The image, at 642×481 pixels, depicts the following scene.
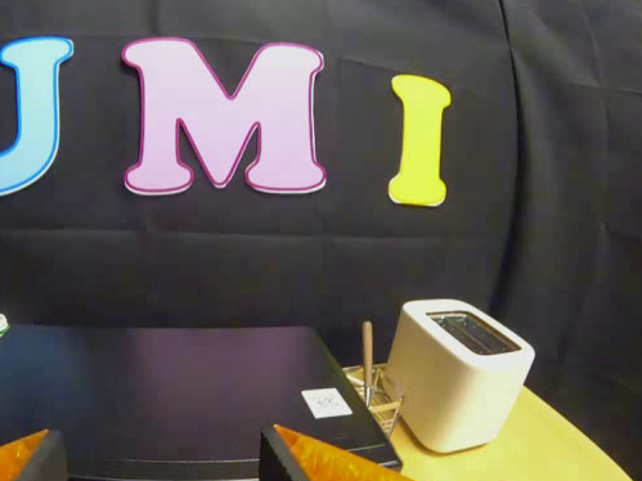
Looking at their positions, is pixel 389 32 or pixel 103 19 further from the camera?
pixel 389 32

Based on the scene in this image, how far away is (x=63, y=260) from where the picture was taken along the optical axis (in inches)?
24.86

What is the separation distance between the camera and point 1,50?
0.512 m

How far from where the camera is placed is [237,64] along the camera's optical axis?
70.2 cm

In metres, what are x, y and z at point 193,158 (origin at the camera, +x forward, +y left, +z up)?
(0.697, 0.214, 0.165)

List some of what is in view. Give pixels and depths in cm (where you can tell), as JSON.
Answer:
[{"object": "toaster oven", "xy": [157, 399], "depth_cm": 26.6}, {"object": "wooden table", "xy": [543, 475]}, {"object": "wire holder", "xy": [378, 394]}, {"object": "white slot toaster", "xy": [459, 374], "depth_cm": 46.9}]

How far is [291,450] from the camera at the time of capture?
12.2 cm

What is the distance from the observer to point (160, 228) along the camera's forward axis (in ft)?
2.274

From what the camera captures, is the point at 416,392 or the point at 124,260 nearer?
the point at 416,392

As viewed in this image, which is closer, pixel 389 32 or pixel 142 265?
pixel 142 265

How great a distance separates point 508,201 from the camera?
3.439 ft

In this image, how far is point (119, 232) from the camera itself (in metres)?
0.664

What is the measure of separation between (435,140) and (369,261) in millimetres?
343

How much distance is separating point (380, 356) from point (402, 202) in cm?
39.1

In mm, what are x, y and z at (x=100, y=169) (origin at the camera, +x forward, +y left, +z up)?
(633, 362, 145)

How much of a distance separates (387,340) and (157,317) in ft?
1.687

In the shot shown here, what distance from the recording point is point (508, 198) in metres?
1.047

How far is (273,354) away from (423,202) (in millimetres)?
651
